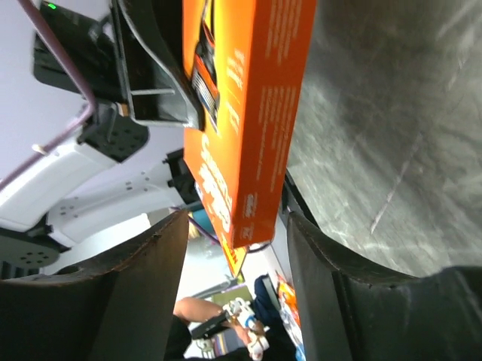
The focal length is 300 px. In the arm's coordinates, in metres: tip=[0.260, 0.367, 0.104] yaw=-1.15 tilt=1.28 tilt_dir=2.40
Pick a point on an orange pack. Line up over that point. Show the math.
Orange pack: pixel (246, 47)
Going straight down, the gripper lands at: (236, 215)
Offset right in the image ≈ -0.044 m (as if seen from straight overhead; perspective puts the point's pixel right of the landing spot)
Offset up in the image ≈ 0.063 m
Image right, in the arm's axes = (cos(yaw), sin(yaw)) = (cos(-1.15), sin(-1.15)) = (0.408, -0.913)
Image up, in the arm's axes = (-sin(yaw), cos(yaw)) = (0.913, 0.408)
Move = offset right × image right + offset up × image up = -0.044 × (0.408, -0.913) + 0.063 × (0.913, 0.408) = (0.040, 0.066) m
Goal = tip + move = (0.260, 0.367) + (0.040, 0.066) = (0.300, 0.433) m
Length of the move = √(0.040² + 0.066²) = 0.077 m
Lined up already (within 0.02 m)? 0.077 ≥ 0.02, so no
